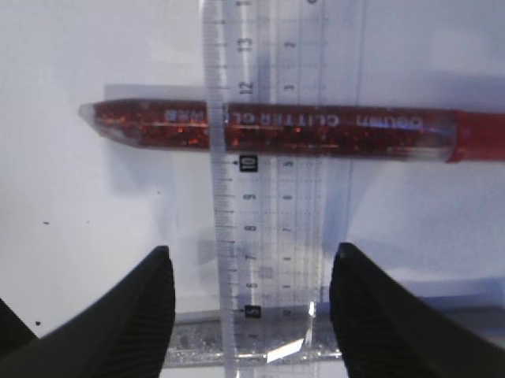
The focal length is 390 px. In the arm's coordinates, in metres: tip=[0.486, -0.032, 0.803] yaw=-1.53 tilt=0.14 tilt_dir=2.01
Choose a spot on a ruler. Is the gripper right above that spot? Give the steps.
Ruler: at (264, 198)
Going straight down, the gripper lands at: (250, 252)
Gap right in the image ≈ 0.004 m
Gap up in the image ≈ 0.018 m
Image right, in the arm's axes = (cos(yaw), sin(yaw)) = (cos(-1.53), sin(-1.53)) = (0.041, -0.999)
Image up, in the arm's axes = (-sin(yaw), cos(yaw)) = (0.999, 0.041)
Move = gap right × image right + gap up × image up = 0.004 × (0.041, -0.999) + 0.018 × (0.999, 0.041) = (0.018, -0.003) m
New position = tip + move = (0.486, -0.032) + (0.018, -0.003) = (0.504, -0.035) m
Distance to move = √(0.018² + (-0.003)²) = 0.018 m
Lined up (within 0.02 m)? 0.018 < 0.02, so yes
